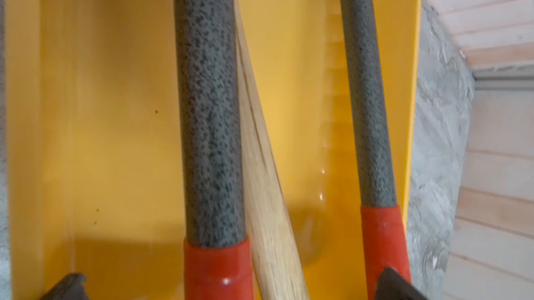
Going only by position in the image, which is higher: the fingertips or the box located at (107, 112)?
The box located at (107, 112) is higher in the image.

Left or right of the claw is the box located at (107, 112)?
Relative to the gripper, the box located at (107, 112) is on the left.

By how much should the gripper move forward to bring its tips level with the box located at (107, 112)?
Moving straight along its axis, the tool tip reaches the level of the box located at (107, 112) after 3.1 in.

